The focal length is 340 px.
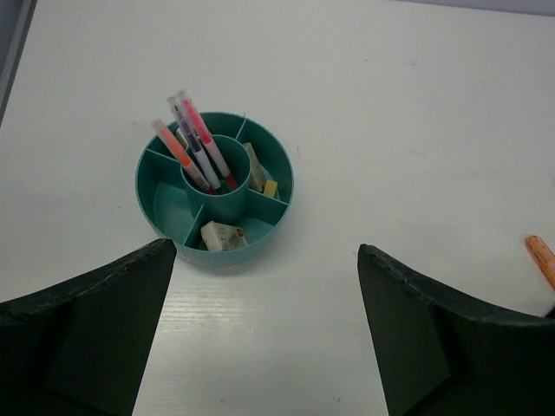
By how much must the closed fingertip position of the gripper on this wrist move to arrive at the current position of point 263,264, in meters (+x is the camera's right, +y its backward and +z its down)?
(-0.010, -0.243, 0.045)

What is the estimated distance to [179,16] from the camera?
51.1 centimetres

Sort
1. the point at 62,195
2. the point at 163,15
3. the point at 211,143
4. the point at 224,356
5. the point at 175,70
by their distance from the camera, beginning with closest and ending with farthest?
the point at 211,143, the point at 224,356, the point at 62,195, the point at 175,70, the point at 163,15

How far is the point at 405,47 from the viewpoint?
0.554m

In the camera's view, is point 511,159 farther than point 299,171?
Yes

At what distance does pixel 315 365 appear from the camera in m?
0.362

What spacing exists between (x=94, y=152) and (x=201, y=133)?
0.201 metres

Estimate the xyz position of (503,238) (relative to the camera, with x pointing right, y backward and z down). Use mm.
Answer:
(302, -450, 37)

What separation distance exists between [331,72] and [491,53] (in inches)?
11.79

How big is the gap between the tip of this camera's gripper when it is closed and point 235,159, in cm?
19.2

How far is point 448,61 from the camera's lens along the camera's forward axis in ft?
1.826

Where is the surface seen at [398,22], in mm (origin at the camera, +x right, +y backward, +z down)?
(206, -574, -320)

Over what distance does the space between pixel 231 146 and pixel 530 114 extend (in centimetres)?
50.8

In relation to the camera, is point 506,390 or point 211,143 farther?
point 211,143

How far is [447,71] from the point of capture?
54.8 cm

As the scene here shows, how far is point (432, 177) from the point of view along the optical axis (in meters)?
0.469

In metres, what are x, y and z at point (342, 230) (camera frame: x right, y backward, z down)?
(0.081, -0.422, 0.024)

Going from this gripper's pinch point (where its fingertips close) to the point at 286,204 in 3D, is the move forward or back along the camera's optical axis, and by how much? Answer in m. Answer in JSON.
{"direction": "forward", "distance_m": 0.173}

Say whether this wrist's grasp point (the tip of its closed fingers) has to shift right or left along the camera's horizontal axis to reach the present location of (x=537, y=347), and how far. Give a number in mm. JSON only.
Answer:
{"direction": "right", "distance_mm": 43}

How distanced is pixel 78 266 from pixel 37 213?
8.0 cm

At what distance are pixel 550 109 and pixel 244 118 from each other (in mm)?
523

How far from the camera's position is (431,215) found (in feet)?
1.467

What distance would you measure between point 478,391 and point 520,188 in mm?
527

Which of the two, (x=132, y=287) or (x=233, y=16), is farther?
(x=233, y=16)

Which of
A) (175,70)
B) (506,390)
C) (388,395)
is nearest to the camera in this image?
(506,390)

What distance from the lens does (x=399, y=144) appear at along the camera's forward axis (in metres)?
0.482

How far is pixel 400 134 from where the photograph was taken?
48.8cm
